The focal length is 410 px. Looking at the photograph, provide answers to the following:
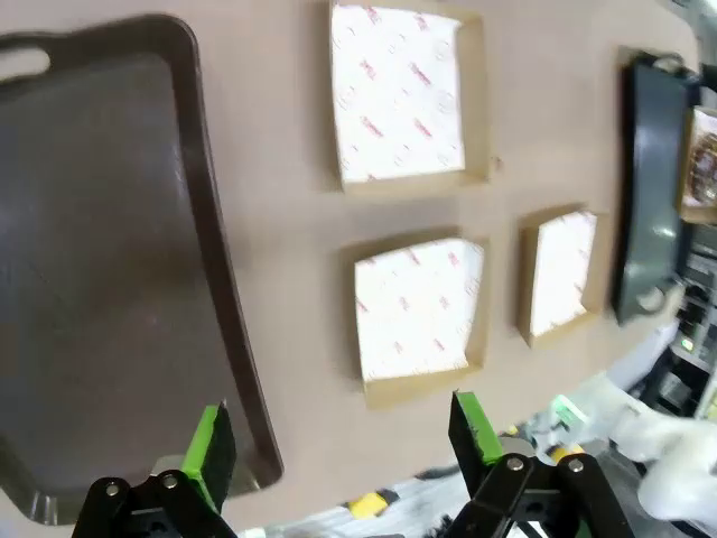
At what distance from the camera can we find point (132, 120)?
0.226 meters

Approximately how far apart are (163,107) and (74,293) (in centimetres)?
14.4

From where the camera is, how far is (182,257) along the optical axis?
26.8cm

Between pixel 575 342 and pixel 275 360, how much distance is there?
0.427m

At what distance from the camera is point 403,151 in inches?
12.37

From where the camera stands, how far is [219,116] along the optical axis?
252 mm

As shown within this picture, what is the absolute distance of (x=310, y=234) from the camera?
0.307 metres

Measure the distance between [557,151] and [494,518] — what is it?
16.12 inches

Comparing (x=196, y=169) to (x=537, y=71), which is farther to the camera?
(x=537, y=71)

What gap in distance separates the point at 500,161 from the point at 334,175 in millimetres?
168

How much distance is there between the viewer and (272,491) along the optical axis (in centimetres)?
38.1

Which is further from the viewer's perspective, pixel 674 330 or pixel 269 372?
pixel 674 330

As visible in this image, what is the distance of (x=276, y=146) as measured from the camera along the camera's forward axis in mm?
275

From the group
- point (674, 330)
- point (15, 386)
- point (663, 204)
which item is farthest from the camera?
point (674, 330)

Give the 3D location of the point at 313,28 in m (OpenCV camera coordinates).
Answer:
(-0.028, -0.179, 0.254)

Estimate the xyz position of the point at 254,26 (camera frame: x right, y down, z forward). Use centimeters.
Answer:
(-6.7, -17.3, 23.9)

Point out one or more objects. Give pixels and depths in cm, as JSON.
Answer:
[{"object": "brown tray", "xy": [100, 280], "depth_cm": 24.9}, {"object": "boxes", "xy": [398, 96], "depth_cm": 29.6}]

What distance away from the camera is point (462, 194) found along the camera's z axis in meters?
0.352
